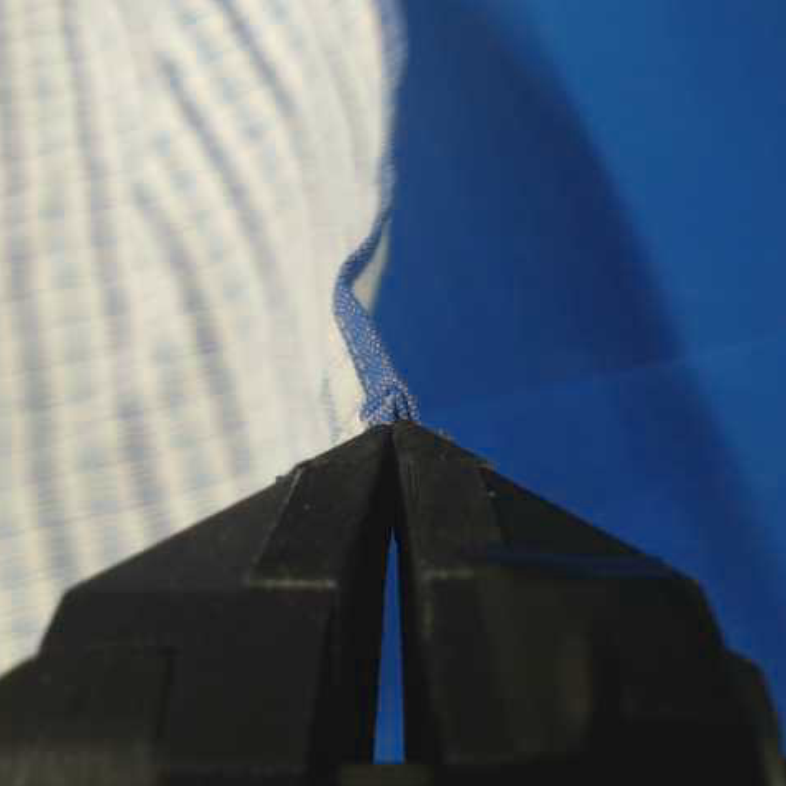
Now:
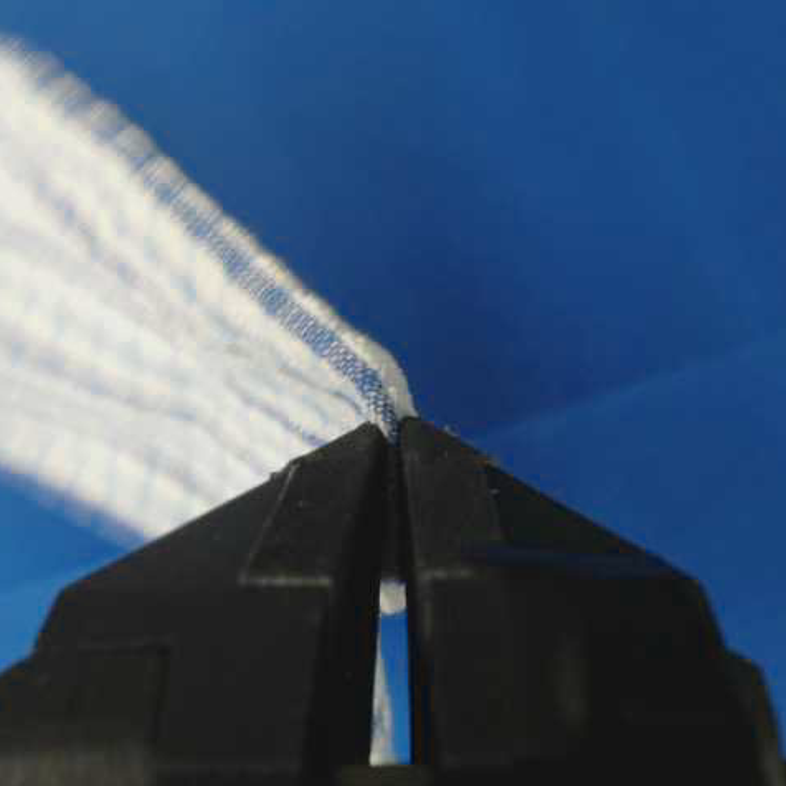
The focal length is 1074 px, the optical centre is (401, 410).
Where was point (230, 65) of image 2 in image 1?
out of view
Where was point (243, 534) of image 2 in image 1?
on the gripper
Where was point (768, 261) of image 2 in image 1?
out of view
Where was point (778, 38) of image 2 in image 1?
out of view
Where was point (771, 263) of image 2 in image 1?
out of view
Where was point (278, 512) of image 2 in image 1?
on the gripper
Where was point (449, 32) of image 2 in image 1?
out of view
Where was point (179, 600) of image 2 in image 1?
on the gripper
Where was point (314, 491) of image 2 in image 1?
on the gripper
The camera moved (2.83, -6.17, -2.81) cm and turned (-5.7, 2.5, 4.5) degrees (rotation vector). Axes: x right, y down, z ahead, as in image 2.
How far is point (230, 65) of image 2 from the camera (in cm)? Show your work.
Same point in image 1: out of view, so can't triangulate
Depth by eye ≈ 39.8 cm
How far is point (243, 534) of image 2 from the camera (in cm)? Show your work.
Same point in image 1: it moves with the camera, so can't triangulate
Depth by eye ≈ 9.5 cm
